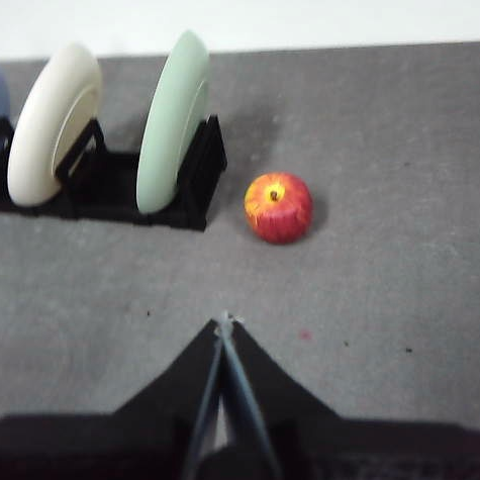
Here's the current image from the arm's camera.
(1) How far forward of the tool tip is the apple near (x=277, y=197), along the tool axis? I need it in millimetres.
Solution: about 326 millimetres
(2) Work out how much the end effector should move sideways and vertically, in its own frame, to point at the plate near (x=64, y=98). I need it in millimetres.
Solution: left by 165 millimetres / up by 40 millimetres
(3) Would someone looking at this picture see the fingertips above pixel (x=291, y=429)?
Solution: yes
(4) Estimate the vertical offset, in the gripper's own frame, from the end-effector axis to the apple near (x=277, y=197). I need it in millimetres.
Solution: down by 52 millimetres
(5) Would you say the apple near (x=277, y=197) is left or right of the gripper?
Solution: right
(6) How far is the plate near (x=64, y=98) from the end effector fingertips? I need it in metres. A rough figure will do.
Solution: about 0.40 metres
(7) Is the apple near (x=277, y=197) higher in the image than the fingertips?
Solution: yes
